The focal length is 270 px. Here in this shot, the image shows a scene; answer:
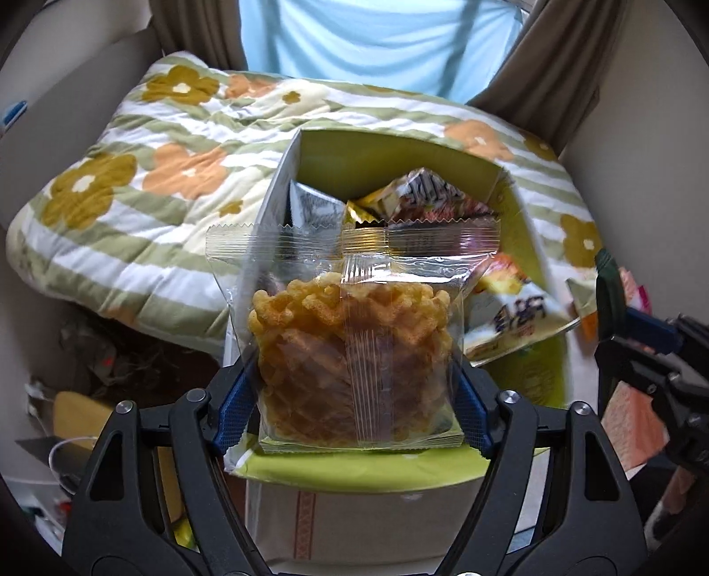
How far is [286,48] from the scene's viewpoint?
3.045 ft

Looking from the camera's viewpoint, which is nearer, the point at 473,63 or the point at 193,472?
the point at 193,472

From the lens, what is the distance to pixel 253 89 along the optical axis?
2.870ft

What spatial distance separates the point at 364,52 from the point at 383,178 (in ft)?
3.671

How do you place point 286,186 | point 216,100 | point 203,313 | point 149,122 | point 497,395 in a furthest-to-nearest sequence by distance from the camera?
point 216,100, point 149,122, point 203,313, point 286,186, point 497,395

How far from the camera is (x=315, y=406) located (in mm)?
91

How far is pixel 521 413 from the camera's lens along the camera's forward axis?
0.061 m

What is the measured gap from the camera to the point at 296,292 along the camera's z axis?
0.307ft

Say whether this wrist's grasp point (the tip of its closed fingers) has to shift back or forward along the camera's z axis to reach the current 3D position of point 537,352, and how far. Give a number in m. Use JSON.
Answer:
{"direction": "forward", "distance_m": 0.075}

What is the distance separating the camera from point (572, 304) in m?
0.344

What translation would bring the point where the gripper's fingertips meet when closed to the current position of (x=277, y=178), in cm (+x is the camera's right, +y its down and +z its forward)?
(-7.0, -12.0, 9.9)

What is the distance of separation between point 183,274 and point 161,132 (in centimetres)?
52.7

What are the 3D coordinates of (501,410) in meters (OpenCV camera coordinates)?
(0.045, 0.042, 0.067)

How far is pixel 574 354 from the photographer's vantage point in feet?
1.030

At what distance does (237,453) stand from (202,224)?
565 mm

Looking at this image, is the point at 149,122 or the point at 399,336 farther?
the point at 149,122

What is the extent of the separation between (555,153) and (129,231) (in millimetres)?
1793

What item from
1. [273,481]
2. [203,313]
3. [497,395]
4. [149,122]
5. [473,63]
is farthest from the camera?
[473,63]

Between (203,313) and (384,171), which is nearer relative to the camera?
(384,171)

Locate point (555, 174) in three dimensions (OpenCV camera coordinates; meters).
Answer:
(0.870, -0.425, 0.888)

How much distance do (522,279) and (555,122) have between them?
1420 mm

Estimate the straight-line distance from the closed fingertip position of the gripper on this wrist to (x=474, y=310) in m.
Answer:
0.114

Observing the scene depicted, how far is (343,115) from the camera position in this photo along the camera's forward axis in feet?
2.830

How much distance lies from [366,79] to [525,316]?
1.336 m

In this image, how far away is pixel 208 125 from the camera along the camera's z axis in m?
0.722

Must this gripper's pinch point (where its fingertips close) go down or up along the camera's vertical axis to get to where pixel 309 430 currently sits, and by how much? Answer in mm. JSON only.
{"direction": "down", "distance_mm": 27}

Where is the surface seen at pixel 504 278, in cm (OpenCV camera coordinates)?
(11.6, 0.5, 18.9)
